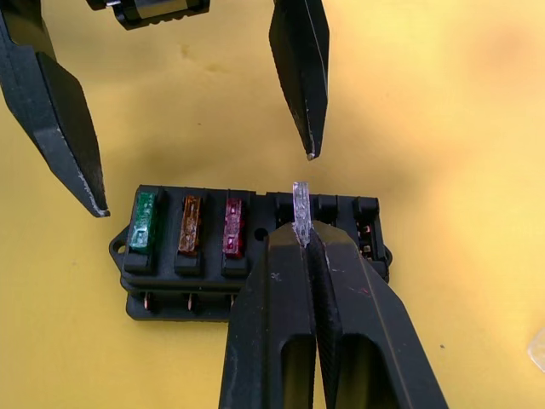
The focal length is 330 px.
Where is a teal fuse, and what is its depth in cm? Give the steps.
Pixel: (140, 240)
Endpoints: (138, 251), (149, 193)
Size in pixels = √((149 − 138)² + (251 − 193)²) = 59 px
Actual size ≈ 2.2 cm
Distance from the camera = focal length × actual size ÷ size in pixels = 330 × 2.2 ÷ 59 = 12.3 cm
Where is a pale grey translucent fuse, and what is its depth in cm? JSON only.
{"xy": [301, 196], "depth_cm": 10.2}
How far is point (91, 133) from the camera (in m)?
0.111
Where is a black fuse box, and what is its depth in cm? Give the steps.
Pixel: (169, 283)
Endpoints: (197, 319), (203, 189)
Size in pixels = √((203 − 197)² + (319 − 189)²) = 130 px
Actual size ≈ 5.0 cm
Distance from the camera = focal length × actual size ÷ size in pixels = 330 × 5.0 ÷ 130 = 12.7 cm
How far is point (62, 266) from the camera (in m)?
0.132
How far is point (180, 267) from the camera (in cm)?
11.4
